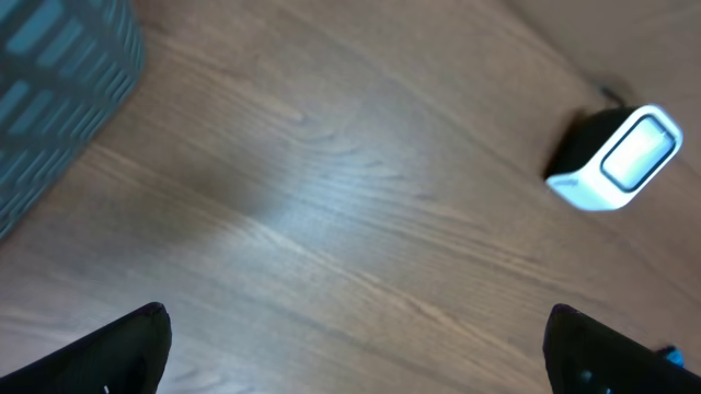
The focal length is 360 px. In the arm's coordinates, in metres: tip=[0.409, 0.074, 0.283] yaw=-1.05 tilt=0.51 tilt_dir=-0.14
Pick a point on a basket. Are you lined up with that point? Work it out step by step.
Basket: at (55, 76)
Where the gripper would land: (260, 213)
Offset right in the picture ≈ -0.113 m
Offset up in the picture ≈ 0.088 m
Picture right, in the arm's axes = (cos(yaw), sin(yaw)) = (cos(-1.05), sin(-1.05)) = (0.498, -0.867)
Picture up, in the arm's axes = (-sin(yaw), cos(yaw)) = (0.867, 0.498)
Move = offset right * picture right + offset up * picture up = -0.113 * (0.498, -0.867) + 0.088 * (0.867, 0.498) = (0.020, 0.142) m
Goal = tip + move = (0.409, 0.074) + (0.020, 0.142) = (0.429, 0.216) m
Distance to move = sqrt(0.020^2 + 0.142^2) = 0.143 m
Lined up (within 0.02 m)? 0.143 >= 0.02, so no
